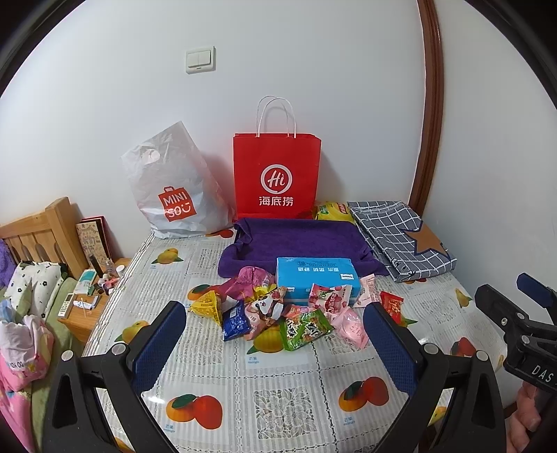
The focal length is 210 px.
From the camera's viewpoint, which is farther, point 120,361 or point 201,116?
point 201,116

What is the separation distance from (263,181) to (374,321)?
0.515 metres

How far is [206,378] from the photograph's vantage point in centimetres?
25.6

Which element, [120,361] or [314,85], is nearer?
[120,361]

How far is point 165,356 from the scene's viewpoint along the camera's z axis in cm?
7.8

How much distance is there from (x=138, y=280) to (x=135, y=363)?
0.456m

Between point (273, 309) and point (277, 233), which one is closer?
point (273, 309)

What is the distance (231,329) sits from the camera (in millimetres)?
321

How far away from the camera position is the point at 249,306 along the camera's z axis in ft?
1.091

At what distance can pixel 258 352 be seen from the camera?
0.300 meters

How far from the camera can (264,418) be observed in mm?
213

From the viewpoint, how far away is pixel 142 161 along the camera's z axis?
1.391 ft

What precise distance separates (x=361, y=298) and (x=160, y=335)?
0.388m

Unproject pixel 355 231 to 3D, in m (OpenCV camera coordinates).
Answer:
(0.226, -0.030, 0.573)

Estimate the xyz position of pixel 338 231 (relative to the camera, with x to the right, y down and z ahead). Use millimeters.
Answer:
(184, -32, 605)

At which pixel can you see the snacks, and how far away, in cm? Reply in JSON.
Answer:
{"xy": [296, 314], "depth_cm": 34.5}

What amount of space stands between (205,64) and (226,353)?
70.8cm

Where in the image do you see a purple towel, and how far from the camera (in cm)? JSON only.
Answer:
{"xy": [299, 240], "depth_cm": 57.8}

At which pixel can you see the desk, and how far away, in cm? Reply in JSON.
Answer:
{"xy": [279, 411], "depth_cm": 22.2}

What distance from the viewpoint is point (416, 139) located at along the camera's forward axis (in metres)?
0.610

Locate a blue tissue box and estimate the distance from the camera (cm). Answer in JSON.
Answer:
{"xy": [315, 275], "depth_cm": 37.9}
